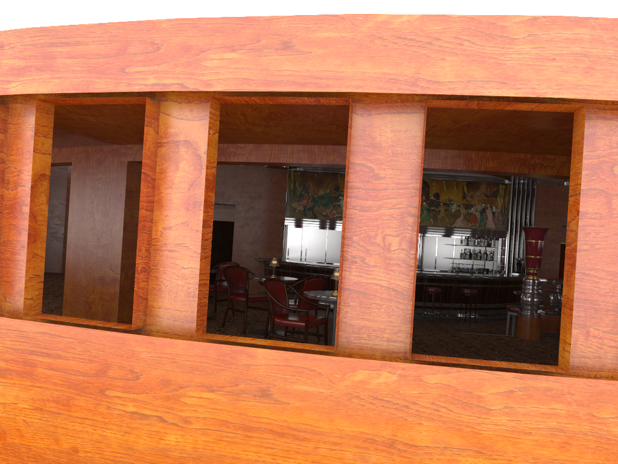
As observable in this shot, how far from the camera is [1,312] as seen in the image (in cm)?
381

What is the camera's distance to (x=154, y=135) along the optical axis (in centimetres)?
340

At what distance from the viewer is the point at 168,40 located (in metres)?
3.19

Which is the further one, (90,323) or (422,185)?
(422,185)

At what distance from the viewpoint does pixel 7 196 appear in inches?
150

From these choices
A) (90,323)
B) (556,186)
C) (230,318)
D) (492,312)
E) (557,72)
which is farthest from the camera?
(556,186)

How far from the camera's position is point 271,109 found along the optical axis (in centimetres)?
424

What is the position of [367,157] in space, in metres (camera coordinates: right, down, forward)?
(0.35, -0.48, 3.16)

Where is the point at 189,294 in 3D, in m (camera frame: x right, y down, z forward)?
(-0.75, 0.35, 3.38)

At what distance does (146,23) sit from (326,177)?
11937 millimetres

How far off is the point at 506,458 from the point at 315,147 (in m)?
3.74

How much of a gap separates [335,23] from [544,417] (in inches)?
94.9

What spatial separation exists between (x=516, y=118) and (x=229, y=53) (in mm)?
2249

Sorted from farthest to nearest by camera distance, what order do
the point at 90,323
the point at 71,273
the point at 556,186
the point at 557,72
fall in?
the point at 556,186
the point at 71,273
the point at 90,323
the point at 557,72

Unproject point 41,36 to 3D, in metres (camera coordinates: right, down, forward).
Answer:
(-1.73, -1.31, 3.46)

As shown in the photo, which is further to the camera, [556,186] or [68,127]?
[556,186]

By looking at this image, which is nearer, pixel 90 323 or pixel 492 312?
pixel 90 323

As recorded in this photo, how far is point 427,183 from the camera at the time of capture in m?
15.0

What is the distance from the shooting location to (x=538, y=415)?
282cm

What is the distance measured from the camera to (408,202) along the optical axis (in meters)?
3.12

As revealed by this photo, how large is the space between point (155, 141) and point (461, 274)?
33.1 feet

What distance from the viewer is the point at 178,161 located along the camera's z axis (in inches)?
134

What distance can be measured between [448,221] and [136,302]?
1276cm
